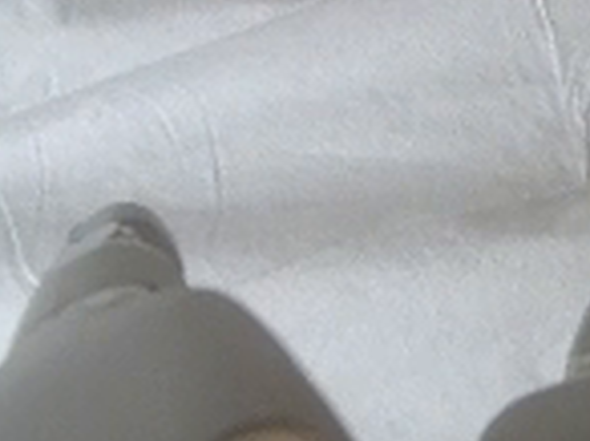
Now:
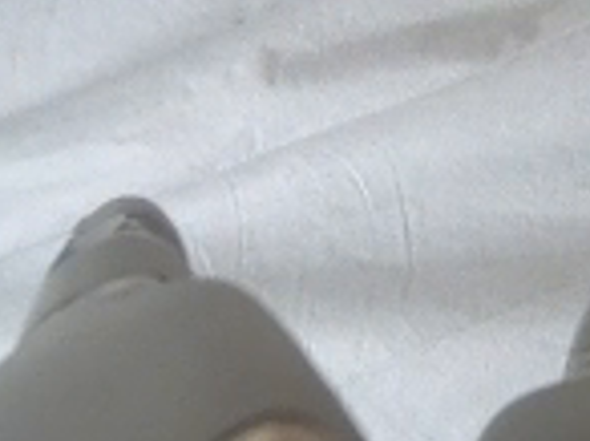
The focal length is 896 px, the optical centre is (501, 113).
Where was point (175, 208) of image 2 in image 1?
out of view
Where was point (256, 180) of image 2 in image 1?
[55, 123]
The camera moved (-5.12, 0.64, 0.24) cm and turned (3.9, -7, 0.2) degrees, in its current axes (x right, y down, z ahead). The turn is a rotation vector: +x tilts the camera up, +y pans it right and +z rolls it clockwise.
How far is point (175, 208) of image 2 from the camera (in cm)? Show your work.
In image 1: out of view, so can't triangulate
Depth by eye: about 63.8 cm
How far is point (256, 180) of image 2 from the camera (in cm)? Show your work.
In image 1: (55, 123)
Lens distortion: small, but non-square pixels can throw off triangulation
Depth by eye: about 62.4 cm
